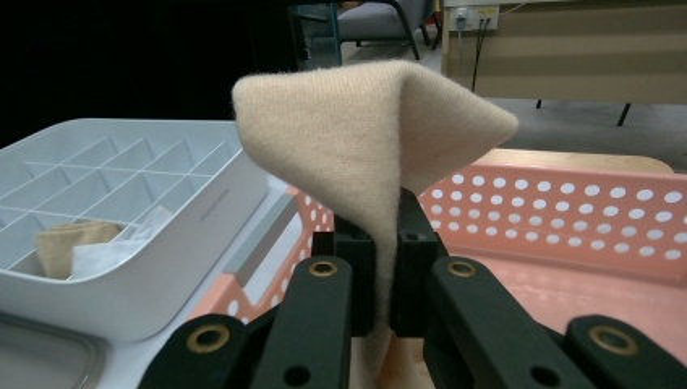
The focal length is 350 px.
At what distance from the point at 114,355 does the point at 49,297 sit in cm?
6.2

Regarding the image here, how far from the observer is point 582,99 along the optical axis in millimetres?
1328

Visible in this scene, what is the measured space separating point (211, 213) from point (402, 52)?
3.333 meters

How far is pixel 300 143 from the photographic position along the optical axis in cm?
8.0

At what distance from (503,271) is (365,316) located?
0.235 m

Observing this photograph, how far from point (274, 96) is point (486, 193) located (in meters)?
0.233

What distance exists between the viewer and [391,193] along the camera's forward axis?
8.3cm

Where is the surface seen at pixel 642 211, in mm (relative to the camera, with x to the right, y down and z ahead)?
(208, 11, 241)

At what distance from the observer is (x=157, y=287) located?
257mm

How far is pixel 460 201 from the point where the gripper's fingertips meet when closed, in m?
0.193

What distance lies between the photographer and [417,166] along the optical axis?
0.110m

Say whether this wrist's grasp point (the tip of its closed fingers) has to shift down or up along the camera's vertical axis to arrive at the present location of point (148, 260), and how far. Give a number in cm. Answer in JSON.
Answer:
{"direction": "down", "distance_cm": 3.7}

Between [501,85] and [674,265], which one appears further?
[501,85]

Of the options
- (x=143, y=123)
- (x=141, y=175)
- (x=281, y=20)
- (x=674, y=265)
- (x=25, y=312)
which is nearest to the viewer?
(x=674, y=265)

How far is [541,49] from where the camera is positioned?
1.281 metres

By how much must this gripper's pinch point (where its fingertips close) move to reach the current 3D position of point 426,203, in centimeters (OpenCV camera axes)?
(6.3, -0.1, 18.4)

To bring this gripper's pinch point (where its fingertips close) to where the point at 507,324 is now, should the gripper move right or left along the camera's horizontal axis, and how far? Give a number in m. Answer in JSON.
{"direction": "right", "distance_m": 0.018}

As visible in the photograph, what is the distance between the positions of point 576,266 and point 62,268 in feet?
1.319

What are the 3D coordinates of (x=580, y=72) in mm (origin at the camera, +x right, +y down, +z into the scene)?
(876, -451, 1278)

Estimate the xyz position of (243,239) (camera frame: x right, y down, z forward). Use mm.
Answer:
(-98, 44, 353)

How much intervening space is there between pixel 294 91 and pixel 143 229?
23.9 cm

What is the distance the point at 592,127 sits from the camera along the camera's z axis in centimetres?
179.6

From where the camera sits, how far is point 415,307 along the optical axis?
3.20 inches

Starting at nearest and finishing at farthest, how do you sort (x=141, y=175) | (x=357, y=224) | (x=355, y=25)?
(x=357, y=224)
(x=141, y=175)
(x=355, y=25)

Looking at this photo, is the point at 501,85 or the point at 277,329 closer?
the point at 277,329

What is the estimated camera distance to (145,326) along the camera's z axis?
10.17 inches

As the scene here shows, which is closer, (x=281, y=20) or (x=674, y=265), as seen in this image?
(x=674, y=265)
